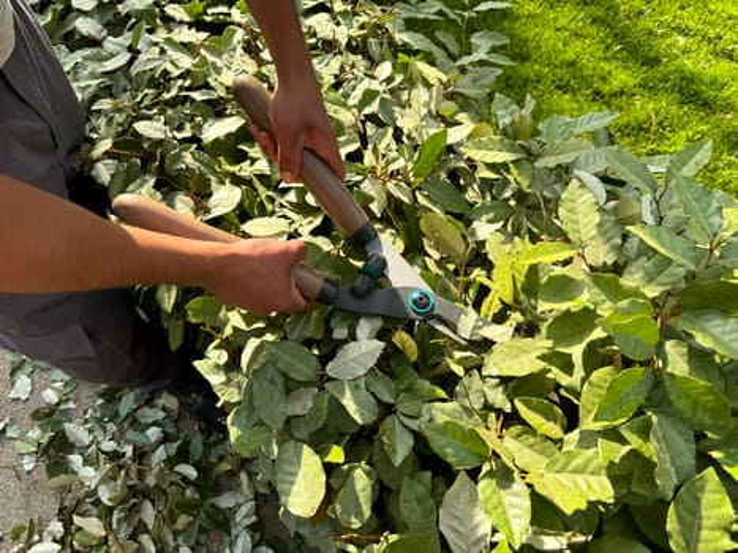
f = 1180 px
Now determine: the garden shears at pixel 343,215 or the green leaf at pixel 574,481, which is farther from the camera?
I'd go with the garden shears.

Give me the longest visible dimension of the wooden shear handle at pixel 196,231. Give it in cm. A rough figure will do.
It comes to about 24 cm.

What depth does the camera see the sunlit leaf at pixel 672,452 at (cm)? A rough figure will do.
Its depth is about 107 cm.

